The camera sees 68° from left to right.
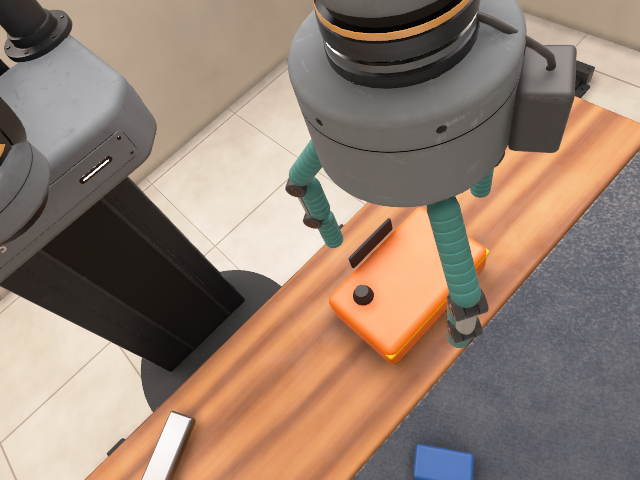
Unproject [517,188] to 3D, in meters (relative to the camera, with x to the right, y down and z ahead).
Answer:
(0.273, -0.071, 0.650)

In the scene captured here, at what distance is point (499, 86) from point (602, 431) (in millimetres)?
463

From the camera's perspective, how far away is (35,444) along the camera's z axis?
1.440 meters

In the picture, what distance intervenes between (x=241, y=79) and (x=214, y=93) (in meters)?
0.136

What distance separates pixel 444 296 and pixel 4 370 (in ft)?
5.429

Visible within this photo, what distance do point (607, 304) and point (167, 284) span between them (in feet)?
2.592

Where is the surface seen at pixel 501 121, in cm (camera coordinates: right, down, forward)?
(7.6, -4.9, 19.6)

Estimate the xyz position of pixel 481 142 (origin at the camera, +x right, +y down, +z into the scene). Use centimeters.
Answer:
(6.7, -4.1, 19.5)

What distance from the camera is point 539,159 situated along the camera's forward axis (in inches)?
26.16

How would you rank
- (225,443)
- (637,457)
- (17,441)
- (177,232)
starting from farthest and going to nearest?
(17,441)
(177,232)
(225,443)
(637,457)

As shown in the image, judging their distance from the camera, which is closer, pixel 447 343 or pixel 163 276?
pixel 447 343

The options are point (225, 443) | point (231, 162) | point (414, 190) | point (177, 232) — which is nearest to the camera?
point (414, 190)

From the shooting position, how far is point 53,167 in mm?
474

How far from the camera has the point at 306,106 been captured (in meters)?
0.196

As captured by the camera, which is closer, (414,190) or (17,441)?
(414,190)

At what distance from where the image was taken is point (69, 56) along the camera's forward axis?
55.4cm

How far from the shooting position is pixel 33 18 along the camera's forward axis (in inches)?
21.90

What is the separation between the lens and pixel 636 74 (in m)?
1.593

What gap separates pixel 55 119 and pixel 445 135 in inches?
18.32

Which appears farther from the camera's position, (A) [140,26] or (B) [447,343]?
(A) [140,26]

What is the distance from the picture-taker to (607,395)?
0.503 meters

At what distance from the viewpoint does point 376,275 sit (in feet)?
1.903

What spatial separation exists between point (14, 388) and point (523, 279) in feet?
5.429
